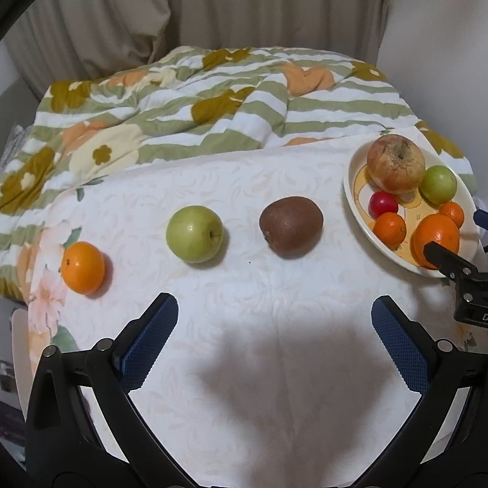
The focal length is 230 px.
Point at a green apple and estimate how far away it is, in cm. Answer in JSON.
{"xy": [194, 234], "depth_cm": 19.0}
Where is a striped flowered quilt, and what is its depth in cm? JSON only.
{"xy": [217, 101], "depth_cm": 59.3}
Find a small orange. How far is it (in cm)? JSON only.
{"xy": [82, 267], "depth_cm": 17.2}
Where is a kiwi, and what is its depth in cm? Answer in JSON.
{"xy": [291, 226], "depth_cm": 20.5}
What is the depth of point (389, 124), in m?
0.622
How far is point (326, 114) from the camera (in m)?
0.644
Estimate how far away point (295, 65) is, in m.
0.721
